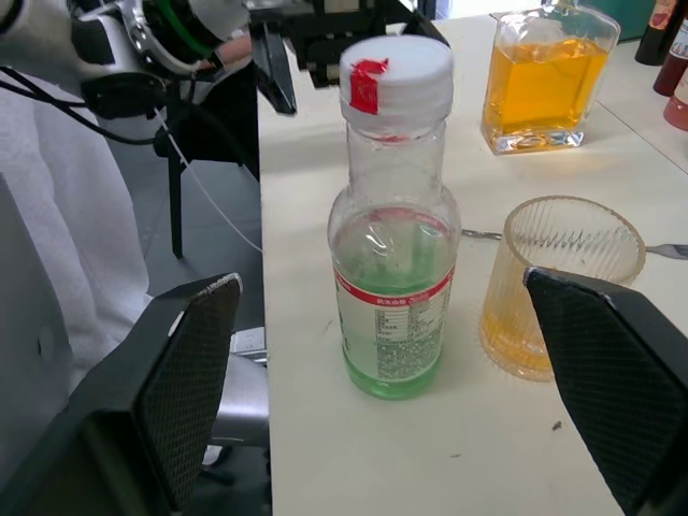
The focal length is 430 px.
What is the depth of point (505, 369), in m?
0.27
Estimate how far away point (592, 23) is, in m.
0.36
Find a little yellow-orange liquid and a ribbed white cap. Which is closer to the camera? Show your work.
Little yellow-orange liquid: at (541, 85), depth ≈ 37.8 cm
Ribbed white cap: at (410, 96), depth ≈ 12.7 cm
Compare the depths: 12.7 < 37.8
Closer: ribbed white cap
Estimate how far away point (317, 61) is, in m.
0.27
